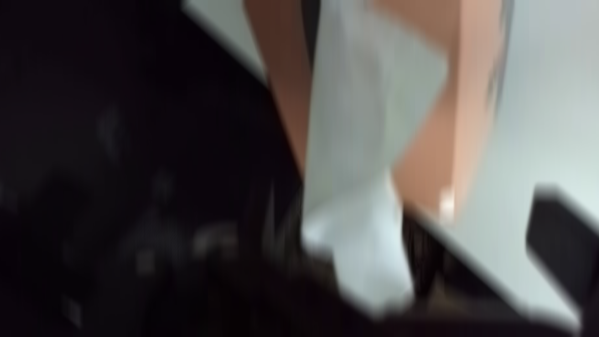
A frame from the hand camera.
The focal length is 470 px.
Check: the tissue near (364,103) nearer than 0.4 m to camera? Yes
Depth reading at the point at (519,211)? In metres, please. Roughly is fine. Estimated at 0.47 m.
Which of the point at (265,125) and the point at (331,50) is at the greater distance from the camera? The point at (265,125) is the more distant one.
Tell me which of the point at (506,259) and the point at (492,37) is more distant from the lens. The point at (506,259) is further away.
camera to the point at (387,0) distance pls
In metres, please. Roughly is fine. About 0.19 m.
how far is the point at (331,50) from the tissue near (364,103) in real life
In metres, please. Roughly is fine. The distance is about 0.03 m.
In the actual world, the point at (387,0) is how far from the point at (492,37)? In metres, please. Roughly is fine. About 0.09 m, straight-line.
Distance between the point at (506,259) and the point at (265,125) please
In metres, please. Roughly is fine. Roughly 0.33 m in a straight line.
